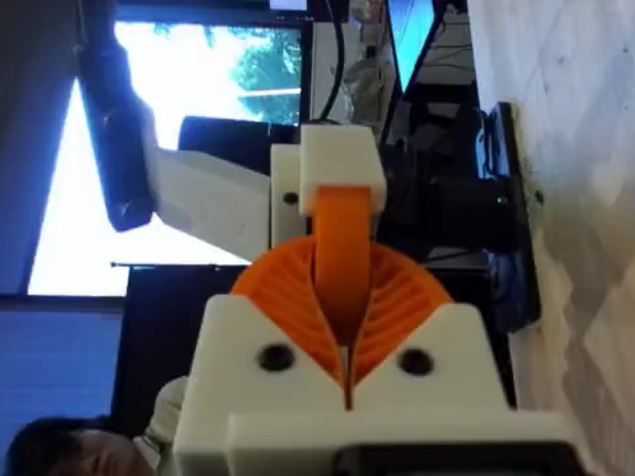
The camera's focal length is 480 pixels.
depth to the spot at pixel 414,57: 90.1 centimeters
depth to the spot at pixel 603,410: 27.7 centimeters
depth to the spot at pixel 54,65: 265.0 centimeters
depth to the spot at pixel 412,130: 199.1 centimeters
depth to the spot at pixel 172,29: 285.7 centimeters
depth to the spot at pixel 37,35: 269.7 centimeters
